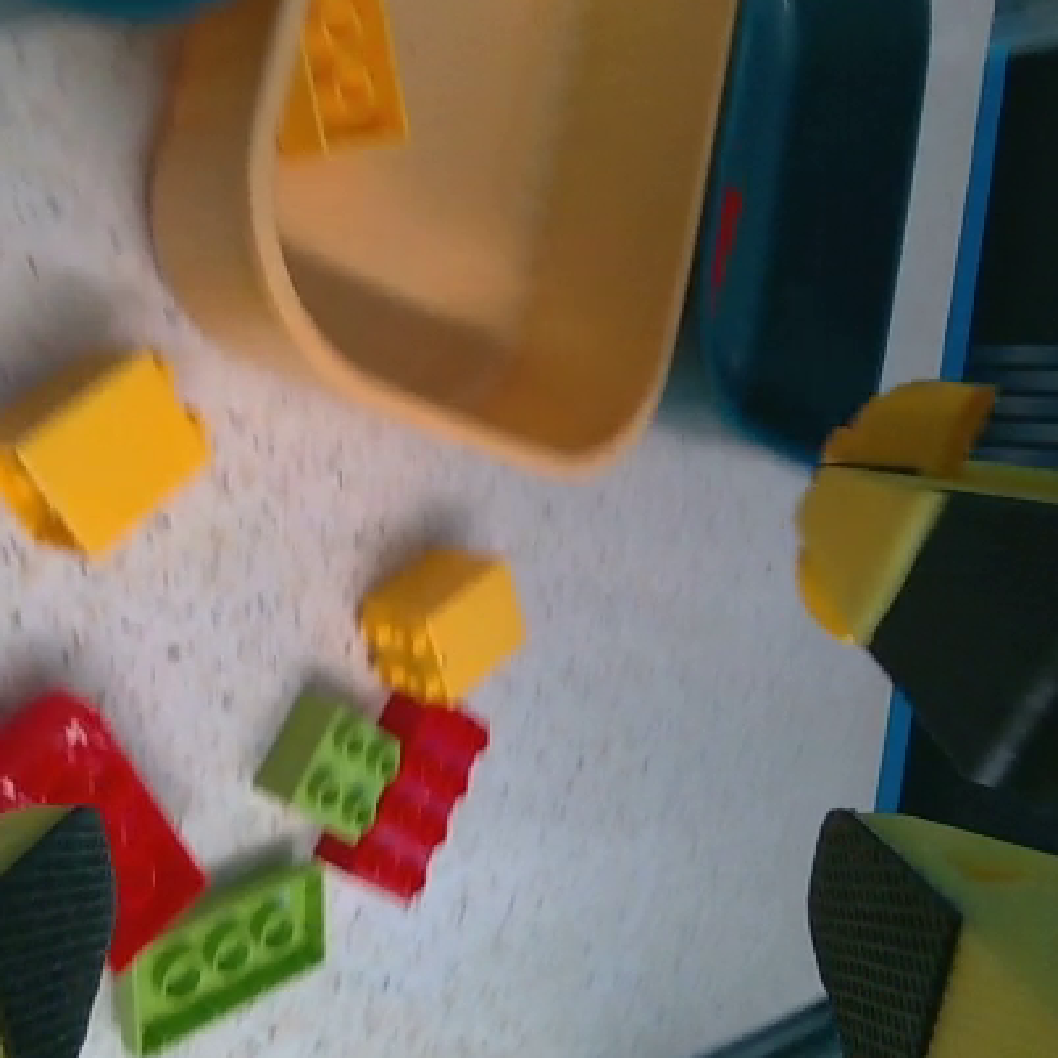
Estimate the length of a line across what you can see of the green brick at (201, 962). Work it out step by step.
Actual size ≈ 6.6 cm
Opposite edges: (119, 1008), (322, 897)
Size in the image = √((322 - 119)² + (1008 - 897)²) = 231 px
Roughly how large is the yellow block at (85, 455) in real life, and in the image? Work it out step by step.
Actual size ≈ 4.8 cm
Opposite edges: (14, 510), (173, 388)
Size in the image = √((173 - 14)² + (510 - 388)²) = 200 px
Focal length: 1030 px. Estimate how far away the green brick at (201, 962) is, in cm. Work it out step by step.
Distance from the camera = focal length · actual size / size in the image = 1030 · 6.6 / 231 = 29.4 cm
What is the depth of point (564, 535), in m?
0.401
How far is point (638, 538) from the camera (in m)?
0.438
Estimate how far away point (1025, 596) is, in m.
0.190
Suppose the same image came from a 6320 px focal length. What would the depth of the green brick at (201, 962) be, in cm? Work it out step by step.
Distance from the camera = focal length · actual size / size in the image = 6320 · 6.6 / 231 = 180.6 cm
